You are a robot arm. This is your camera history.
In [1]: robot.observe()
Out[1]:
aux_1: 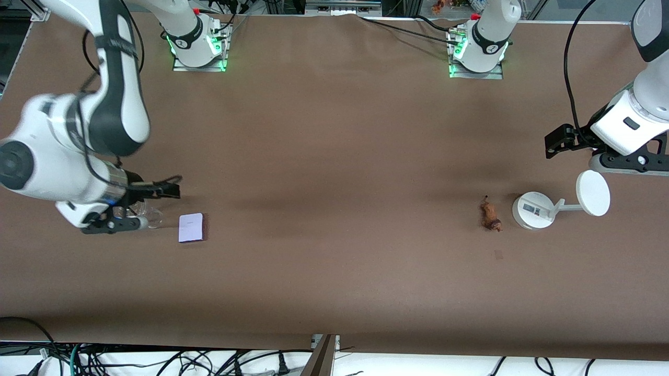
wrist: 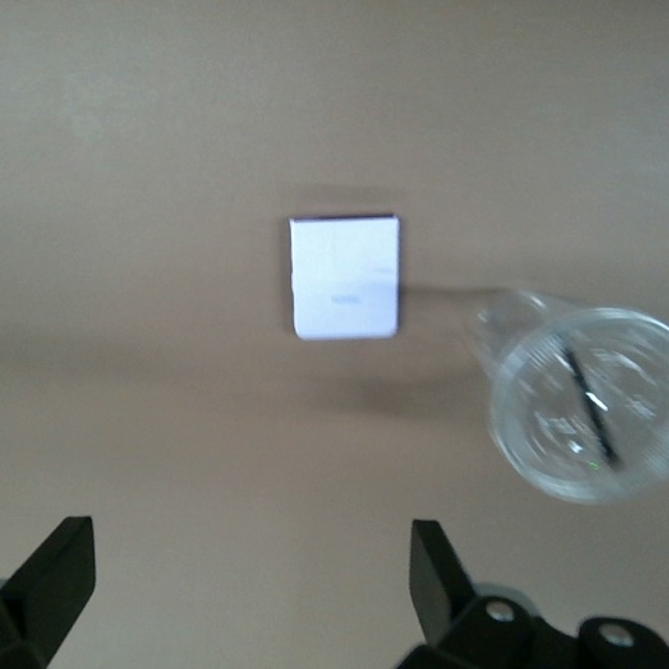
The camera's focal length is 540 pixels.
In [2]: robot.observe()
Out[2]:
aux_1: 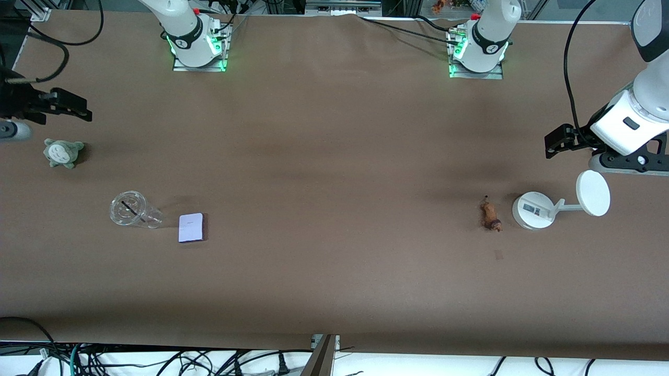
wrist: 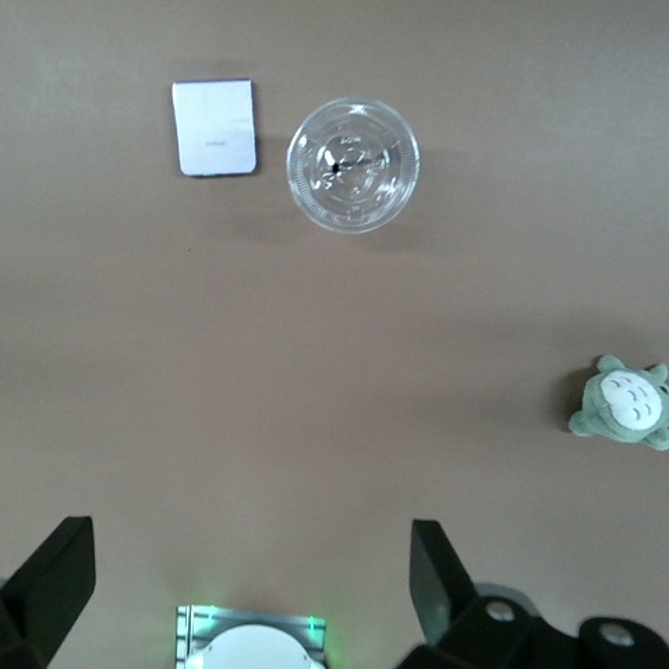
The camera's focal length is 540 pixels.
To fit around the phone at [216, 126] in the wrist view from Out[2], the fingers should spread 7.8 cm.
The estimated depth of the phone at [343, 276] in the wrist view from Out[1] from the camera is 39.1 cm.
